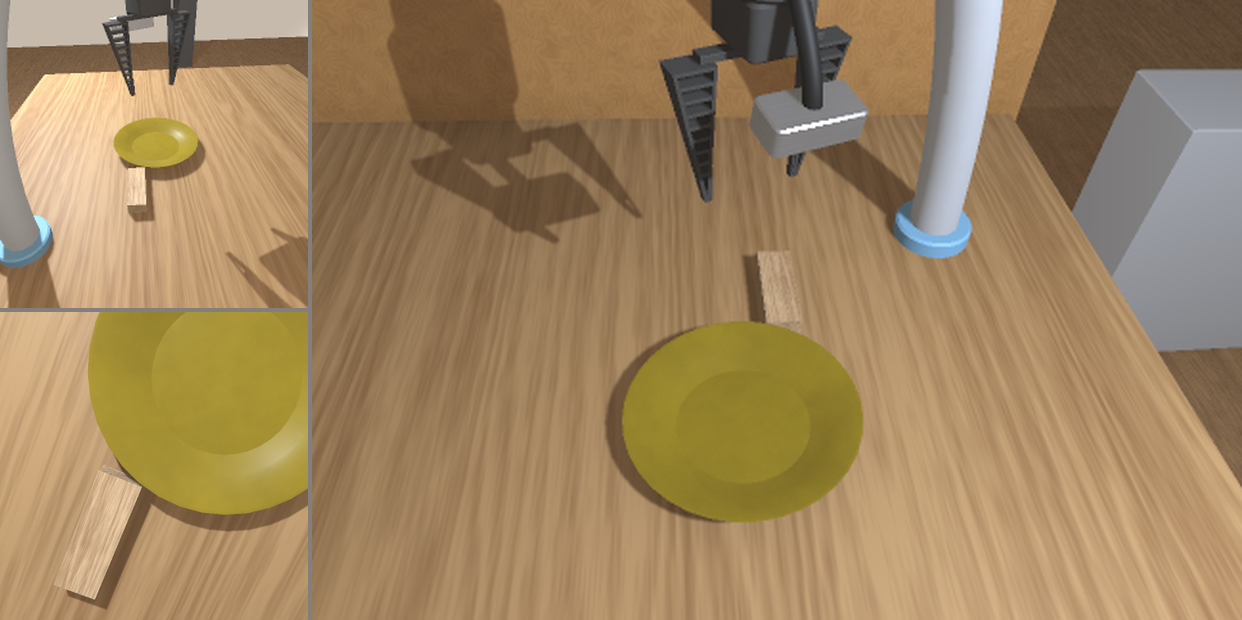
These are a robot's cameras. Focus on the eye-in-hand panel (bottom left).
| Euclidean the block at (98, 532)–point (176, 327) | 17.3 cm |
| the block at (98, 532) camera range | 27.6 cm |
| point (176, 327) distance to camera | 26.4 cm |
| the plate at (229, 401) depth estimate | 27.2 cm |
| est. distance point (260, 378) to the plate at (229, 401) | 3.0 cm |
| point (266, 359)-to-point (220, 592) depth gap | 4.2 cm |
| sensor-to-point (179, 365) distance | 26.9 cm |
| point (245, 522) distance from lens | 29.5 cm |
